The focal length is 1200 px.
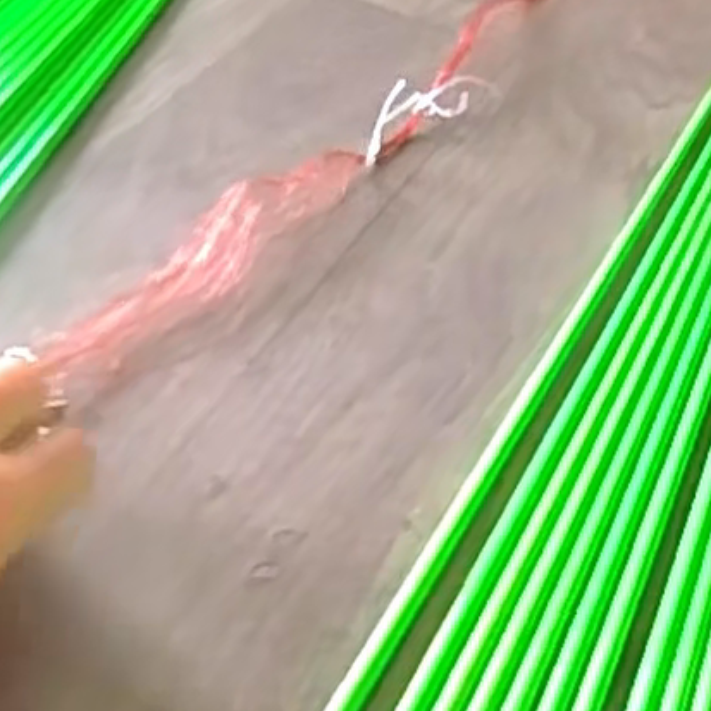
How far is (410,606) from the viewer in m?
0.362

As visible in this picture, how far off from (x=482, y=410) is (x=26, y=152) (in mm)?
237

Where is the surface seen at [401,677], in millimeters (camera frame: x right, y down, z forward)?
(13, 93, 344)

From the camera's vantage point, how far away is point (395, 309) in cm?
46.5

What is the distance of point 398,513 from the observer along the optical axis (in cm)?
39.2

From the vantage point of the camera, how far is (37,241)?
485mm

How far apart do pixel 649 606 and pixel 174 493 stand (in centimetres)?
15.4

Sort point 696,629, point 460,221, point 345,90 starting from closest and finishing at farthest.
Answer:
1. point 696,629
2. point 460,221
3. point 345,90

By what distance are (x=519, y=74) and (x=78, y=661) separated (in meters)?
0.396

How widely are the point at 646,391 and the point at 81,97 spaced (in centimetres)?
29.6

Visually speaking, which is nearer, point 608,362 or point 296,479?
point 296,479

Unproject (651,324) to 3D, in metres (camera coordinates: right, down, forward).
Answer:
(0.117, -0.012, 0.482)

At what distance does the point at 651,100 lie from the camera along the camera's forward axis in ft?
2.040

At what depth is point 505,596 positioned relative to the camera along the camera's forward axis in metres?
0.370

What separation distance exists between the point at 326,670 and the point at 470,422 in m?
0.116

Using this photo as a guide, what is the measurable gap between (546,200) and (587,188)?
0.078ft

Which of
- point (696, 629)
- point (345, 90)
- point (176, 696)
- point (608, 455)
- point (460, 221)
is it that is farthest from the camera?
point (345, 90)

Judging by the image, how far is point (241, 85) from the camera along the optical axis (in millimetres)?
585

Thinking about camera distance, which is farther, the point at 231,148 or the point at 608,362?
the point at 231,148

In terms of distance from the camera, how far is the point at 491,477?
1.339ft

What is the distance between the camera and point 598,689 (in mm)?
350

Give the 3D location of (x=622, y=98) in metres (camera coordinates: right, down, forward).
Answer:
(0.135, -0.130, 0.619)

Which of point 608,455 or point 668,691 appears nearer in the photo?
point 668,691
